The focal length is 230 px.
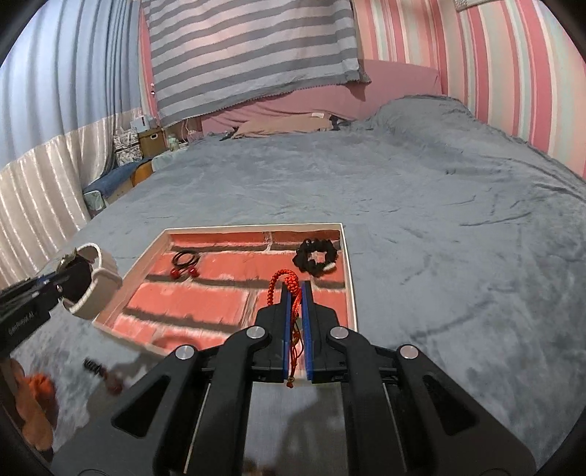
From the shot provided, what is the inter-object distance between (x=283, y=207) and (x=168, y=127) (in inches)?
76.94

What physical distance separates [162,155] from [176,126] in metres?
0.316

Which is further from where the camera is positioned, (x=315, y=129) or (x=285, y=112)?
(x=285, y=112)

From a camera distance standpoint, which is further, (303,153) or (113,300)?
(303,153)

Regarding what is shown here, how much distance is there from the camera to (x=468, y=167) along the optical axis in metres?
0.479

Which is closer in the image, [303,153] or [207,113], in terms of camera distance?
[303,153]

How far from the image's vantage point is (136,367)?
18.7 cm

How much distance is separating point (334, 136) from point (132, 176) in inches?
65.15

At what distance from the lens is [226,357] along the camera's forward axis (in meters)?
0.062

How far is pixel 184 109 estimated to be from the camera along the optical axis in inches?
60.63

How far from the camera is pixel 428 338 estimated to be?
7.85 inches

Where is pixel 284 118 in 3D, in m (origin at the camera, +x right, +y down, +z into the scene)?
(-0.059, -0.814, 1.472)

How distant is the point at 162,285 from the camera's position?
31.1 centimetres

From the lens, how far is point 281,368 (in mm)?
62

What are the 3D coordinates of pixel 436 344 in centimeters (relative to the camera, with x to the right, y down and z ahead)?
(15.9, 12.3, 19.0)

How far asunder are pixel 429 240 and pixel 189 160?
1085mm

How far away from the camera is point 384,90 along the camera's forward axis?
4.472 feet

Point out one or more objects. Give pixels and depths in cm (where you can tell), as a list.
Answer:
- red cord bracelet (280, 284)
- orange scrunchie (39, 394)
- black scrunchie (316, 256): 34.0 cm
